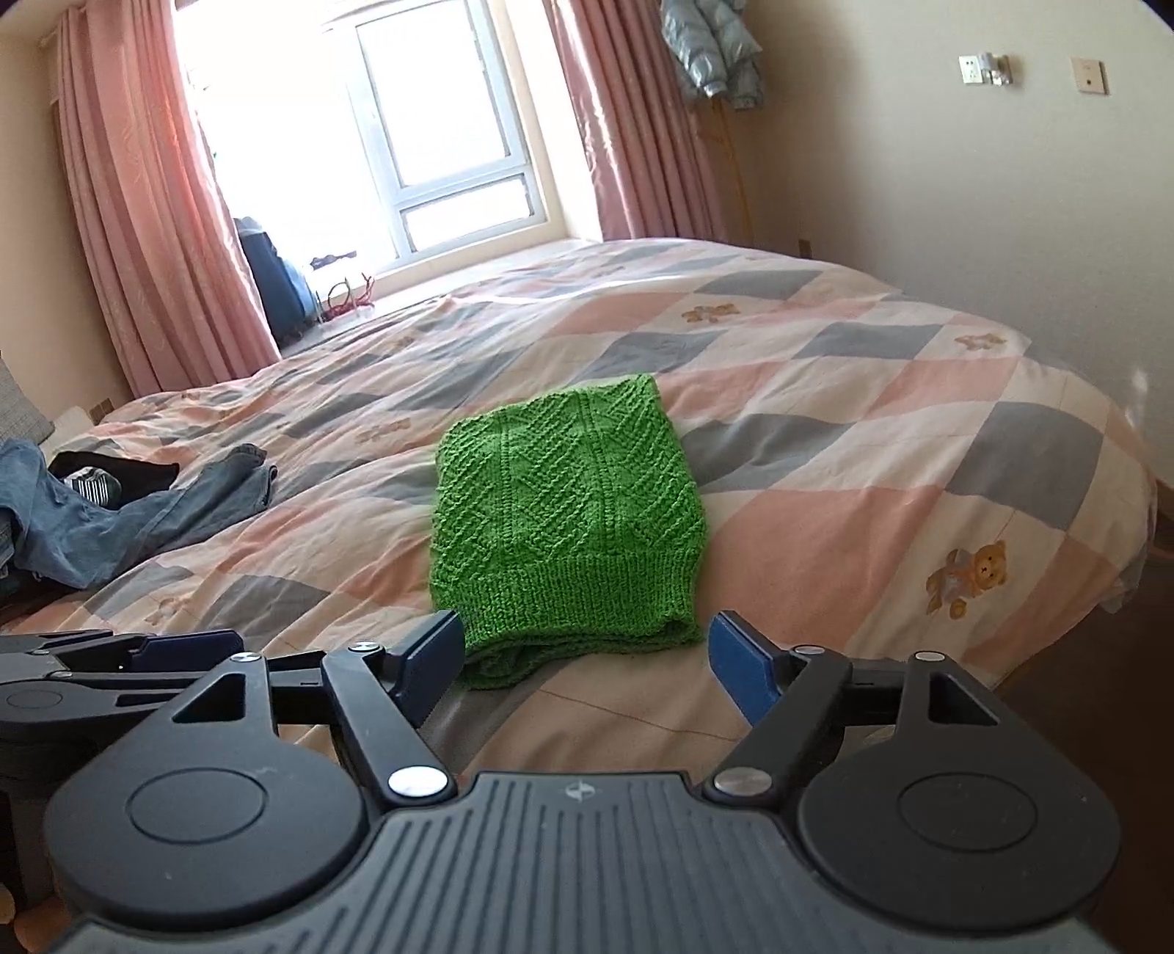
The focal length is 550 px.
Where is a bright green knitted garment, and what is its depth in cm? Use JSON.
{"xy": [569, 525], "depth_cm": 35.5}
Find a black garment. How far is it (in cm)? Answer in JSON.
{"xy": [140, 478], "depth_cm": 84.1}
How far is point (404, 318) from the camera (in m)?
1.354
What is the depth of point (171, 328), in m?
1.684
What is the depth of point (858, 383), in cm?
48.5
